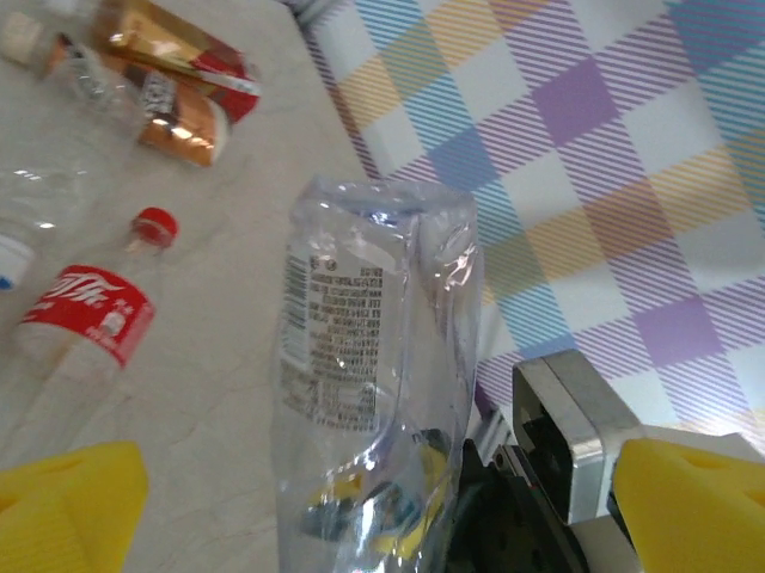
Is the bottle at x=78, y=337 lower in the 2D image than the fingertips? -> No.
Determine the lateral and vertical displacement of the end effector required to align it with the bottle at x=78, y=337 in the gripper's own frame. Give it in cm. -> You'd move 16.5cm to the left and 6.5cm down.
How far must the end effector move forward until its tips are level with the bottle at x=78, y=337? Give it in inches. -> Roughly 6.0in.
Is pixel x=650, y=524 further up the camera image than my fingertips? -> No.
